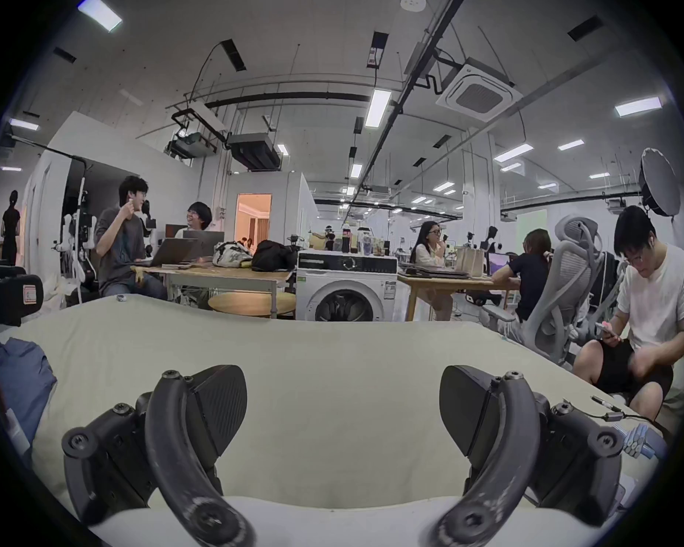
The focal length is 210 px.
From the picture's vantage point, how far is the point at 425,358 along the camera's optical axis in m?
0.58

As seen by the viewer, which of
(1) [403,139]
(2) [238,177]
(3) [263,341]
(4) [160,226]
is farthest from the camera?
(1) [403,139]

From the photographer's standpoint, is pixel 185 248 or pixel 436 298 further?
pixel 436 298

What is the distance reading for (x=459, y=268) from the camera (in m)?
1.36

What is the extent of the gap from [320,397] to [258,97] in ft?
14.67

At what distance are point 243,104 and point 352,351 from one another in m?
6.86

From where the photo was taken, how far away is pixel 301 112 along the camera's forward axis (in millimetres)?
5013

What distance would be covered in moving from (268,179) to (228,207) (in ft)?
4.86

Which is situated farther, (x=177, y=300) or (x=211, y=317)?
(x=177, y=300)

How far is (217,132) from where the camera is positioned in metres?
3.88

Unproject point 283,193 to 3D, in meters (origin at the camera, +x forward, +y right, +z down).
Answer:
(5.711, -1.720, -2.335)

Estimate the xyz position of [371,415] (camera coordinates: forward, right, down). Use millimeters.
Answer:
(338, 55, 271)

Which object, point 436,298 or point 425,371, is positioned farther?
point 436,298

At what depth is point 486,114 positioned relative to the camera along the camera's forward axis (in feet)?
7.10

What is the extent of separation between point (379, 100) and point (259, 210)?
4712 mm

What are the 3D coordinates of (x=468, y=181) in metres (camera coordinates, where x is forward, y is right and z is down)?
(5.389, 3.961, -2.869)

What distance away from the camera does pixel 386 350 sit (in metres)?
0.63

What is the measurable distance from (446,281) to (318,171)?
771.8cm

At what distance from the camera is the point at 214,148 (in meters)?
4.42

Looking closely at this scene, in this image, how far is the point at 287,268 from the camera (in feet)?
3.74

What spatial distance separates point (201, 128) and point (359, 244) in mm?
5565

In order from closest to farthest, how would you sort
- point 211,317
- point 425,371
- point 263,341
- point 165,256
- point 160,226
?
1. point 425,371
2. point 263,341
3. point 211,317
4. point 165,256
5. point 160,226

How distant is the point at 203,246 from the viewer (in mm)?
1200
